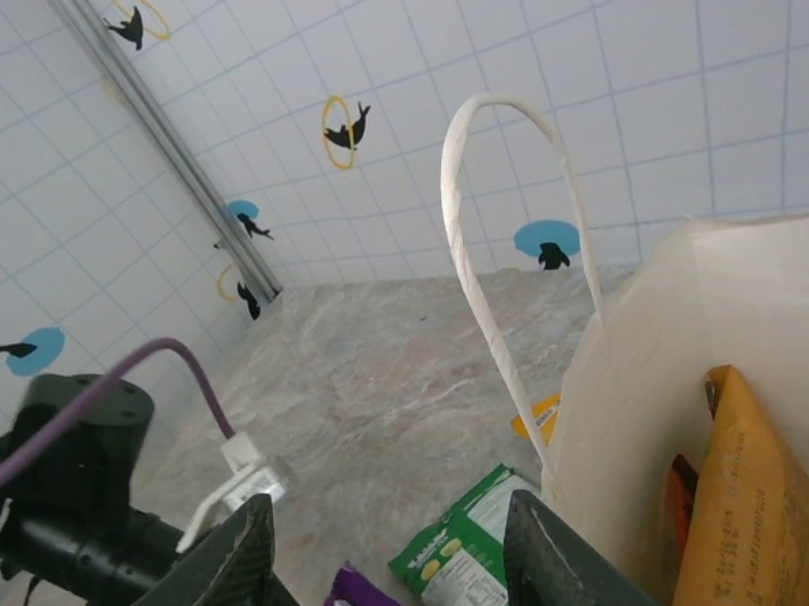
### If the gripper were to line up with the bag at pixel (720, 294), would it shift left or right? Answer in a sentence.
It's right for the bag at pixel (720, 294).

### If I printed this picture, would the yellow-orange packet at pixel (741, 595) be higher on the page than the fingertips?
No.

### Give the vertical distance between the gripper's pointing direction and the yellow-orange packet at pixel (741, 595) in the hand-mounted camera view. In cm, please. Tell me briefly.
Just 8.5cm down.

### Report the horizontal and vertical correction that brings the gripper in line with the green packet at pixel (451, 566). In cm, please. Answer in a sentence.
That's 4.9cm right and 26.6cm down.

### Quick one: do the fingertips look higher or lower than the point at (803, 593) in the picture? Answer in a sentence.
The fingertips are higher in the picture.

